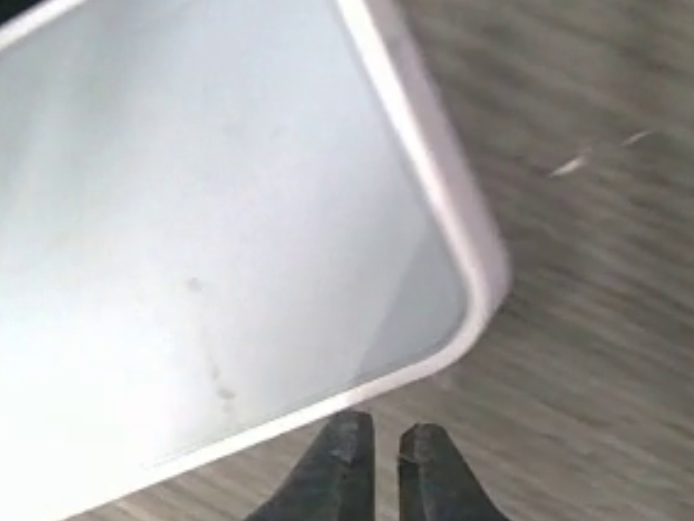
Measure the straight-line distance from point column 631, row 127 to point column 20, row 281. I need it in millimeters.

It's about 93 millimeters.

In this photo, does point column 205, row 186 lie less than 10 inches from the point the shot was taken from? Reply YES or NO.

YES

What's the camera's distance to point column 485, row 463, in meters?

About 0.167 meters from the camera.

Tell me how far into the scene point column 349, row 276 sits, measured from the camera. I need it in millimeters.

Roughly 144 millimeters.

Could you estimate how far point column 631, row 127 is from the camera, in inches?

It's about 6.0 inches away.

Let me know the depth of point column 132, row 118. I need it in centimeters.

15.0 centimeters or so.

